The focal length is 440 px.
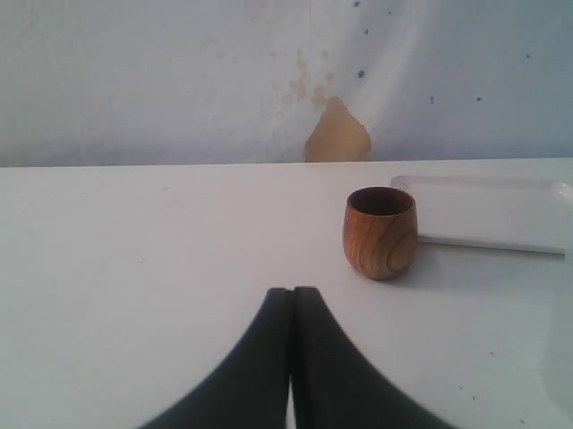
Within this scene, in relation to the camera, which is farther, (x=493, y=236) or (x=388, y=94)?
(x=388, y=94)

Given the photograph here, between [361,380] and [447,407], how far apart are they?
0.952ft

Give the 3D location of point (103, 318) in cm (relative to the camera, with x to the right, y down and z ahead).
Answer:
(-16.9, 11.5, 41.3)

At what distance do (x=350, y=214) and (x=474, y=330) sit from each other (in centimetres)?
14.4

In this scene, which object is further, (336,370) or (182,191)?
(182,191)

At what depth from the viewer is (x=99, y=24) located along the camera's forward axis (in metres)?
0.621

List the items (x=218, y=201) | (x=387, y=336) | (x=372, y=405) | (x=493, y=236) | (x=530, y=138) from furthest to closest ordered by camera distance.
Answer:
(x=530, y=138) > (x=218, y=201) > (x=493, y=236) > (x=387, y=336) > (x=372, y=405)

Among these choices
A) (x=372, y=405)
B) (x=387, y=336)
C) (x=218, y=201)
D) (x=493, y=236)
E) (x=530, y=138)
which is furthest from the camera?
(x=530, y=138)

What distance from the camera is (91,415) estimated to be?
0.329 meters

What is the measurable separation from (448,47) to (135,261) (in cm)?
49.2

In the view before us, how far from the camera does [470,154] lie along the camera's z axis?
0.707 meters

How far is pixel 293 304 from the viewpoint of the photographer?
10.6 cm

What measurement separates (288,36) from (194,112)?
0.189m

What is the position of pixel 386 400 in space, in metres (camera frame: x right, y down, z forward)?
(0.016, 0.032, 0.068)

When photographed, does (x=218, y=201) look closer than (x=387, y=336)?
No

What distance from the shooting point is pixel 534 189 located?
58.1 centimetres

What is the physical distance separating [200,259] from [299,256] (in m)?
0.109

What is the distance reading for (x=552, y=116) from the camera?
2.162 feet

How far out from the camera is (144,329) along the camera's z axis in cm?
39.8

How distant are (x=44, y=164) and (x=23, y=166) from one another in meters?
0.036

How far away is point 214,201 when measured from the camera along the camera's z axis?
59.9 cm

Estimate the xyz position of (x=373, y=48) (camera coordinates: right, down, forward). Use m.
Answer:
(0.123, -0.203, 0.615)

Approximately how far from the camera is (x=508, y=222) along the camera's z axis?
514 millimetres
